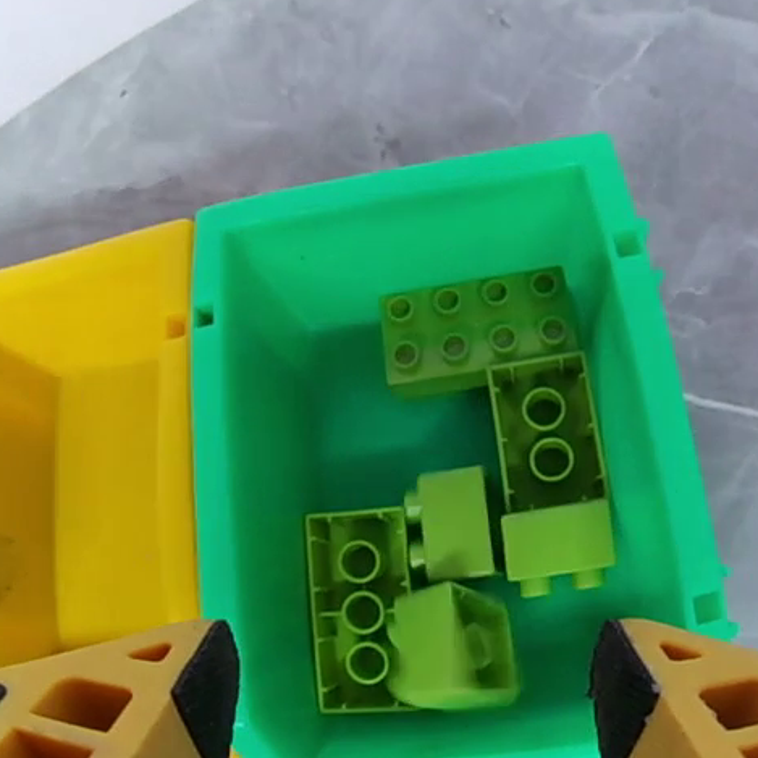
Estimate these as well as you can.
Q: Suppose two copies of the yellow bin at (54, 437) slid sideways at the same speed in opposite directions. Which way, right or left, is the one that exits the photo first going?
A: left
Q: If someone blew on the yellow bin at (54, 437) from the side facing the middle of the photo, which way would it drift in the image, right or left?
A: left
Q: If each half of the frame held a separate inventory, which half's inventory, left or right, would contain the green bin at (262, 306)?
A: left
